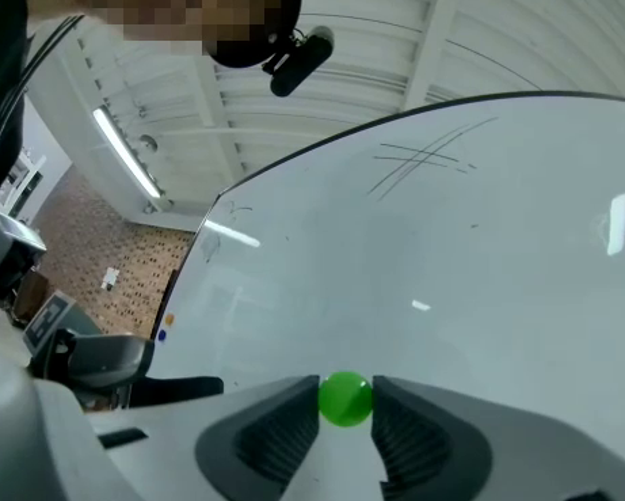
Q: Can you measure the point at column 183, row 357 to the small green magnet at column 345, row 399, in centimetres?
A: 38.0 cm.
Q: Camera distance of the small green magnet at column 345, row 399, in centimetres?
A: 9.5 cm.
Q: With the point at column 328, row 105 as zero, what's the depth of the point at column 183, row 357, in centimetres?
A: -110.3 cm.
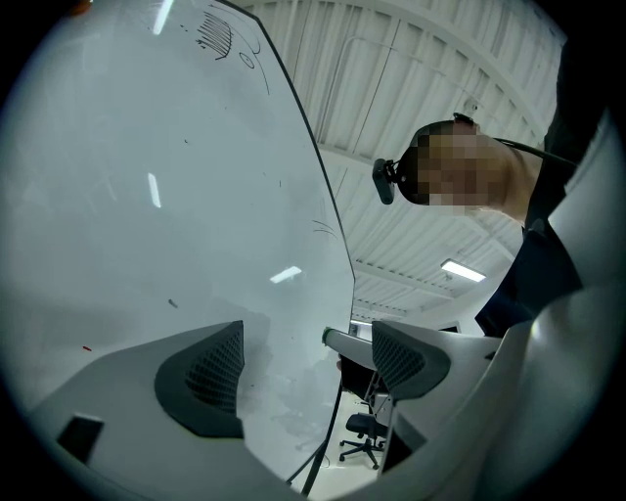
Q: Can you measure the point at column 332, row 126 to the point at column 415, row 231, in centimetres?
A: 178.5 cm.
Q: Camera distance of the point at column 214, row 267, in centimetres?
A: 12.7 cm.
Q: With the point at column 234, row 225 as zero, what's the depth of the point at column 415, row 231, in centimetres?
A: 177.5 cm.
